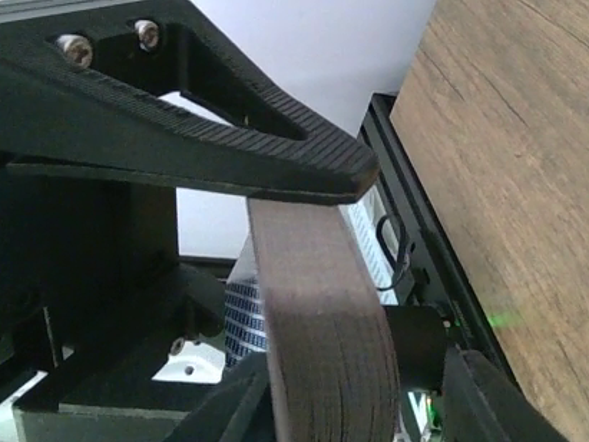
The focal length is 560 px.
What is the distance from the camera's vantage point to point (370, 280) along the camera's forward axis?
8.9 centimetres

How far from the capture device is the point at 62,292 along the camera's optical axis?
149 mm

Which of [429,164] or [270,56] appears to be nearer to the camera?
[429,164]

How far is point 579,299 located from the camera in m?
0.30

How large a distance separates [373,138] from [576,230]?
32.3cm

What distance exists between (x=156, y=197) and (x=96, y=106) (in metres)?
0.07

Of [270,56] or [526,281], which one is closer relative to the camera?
[526,281]

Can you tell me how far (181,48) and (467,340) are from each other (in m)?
0.32

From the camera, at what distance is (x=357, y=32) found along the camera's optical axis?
567 millimetres

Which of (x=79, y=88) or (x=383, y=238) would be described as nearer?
(x=79, y=88)

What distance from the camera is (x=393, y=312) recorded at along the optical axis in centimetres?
40.5

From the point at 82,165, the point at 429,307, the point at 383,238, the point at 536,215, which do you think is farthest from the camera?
the point at 383,238

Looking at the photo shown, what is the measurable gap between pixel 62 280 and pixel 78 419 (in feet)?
0.11

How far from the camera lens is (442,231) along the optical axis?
1.503 ft

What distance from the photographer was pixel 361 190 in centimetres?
10.5

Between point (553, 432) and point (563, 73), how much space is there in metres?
0.31

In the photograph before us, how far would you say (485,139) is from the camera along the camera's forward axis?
1.314 feet

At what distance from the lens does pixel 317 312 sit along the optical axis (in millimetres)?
85

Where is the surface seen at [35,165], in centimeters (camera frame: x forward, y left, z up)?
(11.6, 5.1, 1.1)

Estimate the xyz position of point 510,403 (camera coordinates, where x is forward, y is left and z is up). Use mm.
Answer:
(70, -28, -23)

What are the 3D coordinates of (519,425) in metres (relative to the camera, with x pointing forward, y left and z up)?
(0.065, -0.026, -0.024)

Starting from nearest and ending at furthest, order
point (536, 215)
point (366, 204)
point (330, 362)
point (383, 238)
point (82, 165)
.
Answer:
point (330, 362)
point (82, 165)
point (536, 215)
point (383, 238)
point (366, 204)

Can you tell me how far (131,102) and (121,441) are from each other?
0.09m
